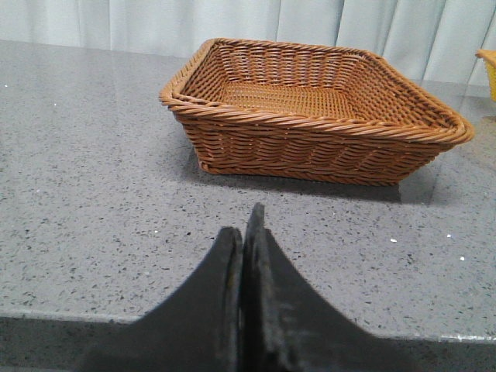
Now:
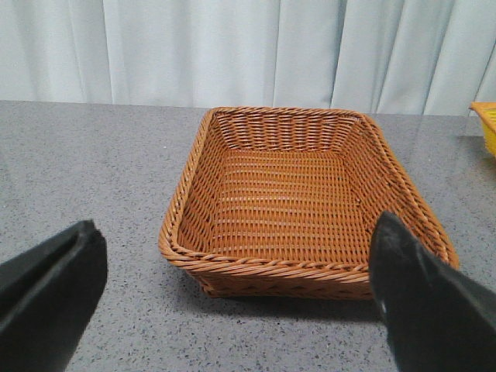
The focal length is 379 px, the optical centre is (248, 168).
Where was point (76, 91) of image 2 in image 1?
[73, 33]
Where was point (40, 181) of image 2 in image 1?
[32, 90]
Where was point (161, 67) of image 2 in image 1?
[163, 12]
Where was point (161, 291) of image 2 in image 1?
[157, 167]
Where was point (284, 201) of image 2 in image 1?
hidden
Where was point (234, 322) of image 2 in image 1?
[235, 192]
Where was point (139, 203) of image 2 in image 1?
[136, 111]
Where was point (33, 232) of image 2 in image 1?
[22, 120]
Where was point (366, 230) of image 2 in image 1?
hidden
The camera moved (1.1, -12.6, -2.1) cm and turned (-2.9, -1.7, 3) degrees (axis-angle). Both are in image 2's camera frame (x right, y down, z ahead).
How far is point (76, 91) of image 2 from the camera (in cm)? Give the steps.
Same point in image 1: (73, 33)
Lens distortion: small
Corrected for the turn = (73, 33) rotated by (2.9, 1.7, -3) degrees = (76, 22)
Parallax in y = 22 - 91 = -69 px
Pixels from centre = 22 - 168 = -146 px
Depth = (focal length * move down - pixels from centre * move ahead) / parallax = (379 * (-12.6) - (-146) * (-2.1)) / (-69) = (-4775.4 - 306.6) / (-69) = -5082 / (-69) = 73.7 cm
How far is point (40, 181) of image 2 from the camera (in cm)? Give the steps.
Same point in image 1: (32, 90)
Lens distortion: small
Corrected for the turn = (32, 90) rotated by (2.9, 1.7, -3) degrees = (40, 82)
Parallax in y = 82 - 181 = -99 px
Pixels from centre = 82 - 168 = -86 px
Depth = (focal length * move down - pixels from centre * move ahead) / parallax = (379 * (-12.6) - (-86) * (-2.1)) / (-99) = (-4775.4 - 180.6) / (-99) = -4956 / (-99) = 50.1 cm
